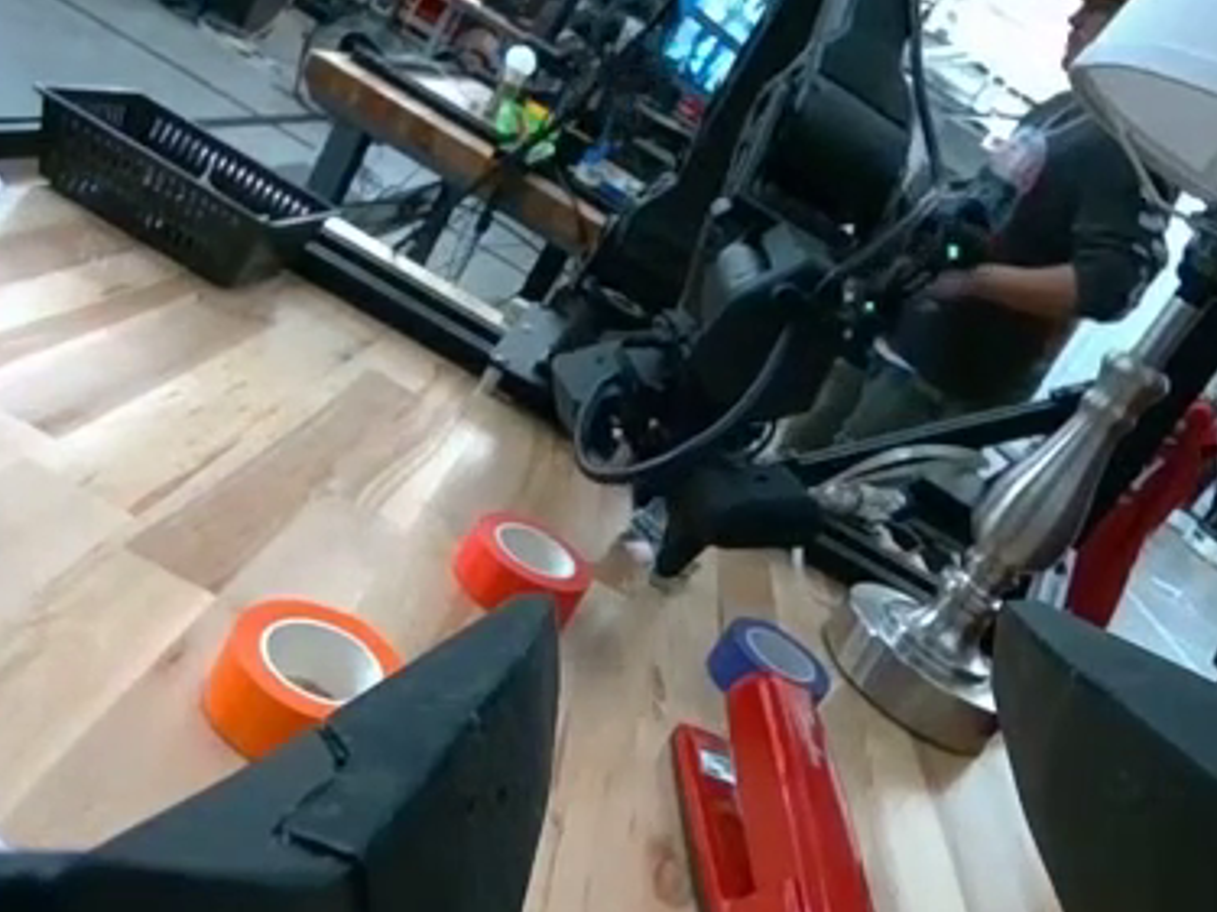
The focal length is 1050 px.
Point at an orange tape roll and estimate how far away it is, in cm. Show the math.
Location: (306, 653)
Endpoints: (207, 718), (354, 616)
Span in the image = sqrt((354 - 207)**2 + (718 - 616)**2) = 179 px
Real span ~ 5.9 cm
Distance from the camera = focal length * real span / span in the image = 1050 * 5.9 / 179 = 34.6 cm
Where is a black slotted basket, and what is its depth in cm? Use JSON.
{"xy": [128, 157], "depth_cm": 60.5}
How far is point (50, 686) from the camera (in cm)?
31.7
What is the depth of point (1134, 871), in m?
0.080
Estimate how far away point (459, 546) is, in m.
0.532
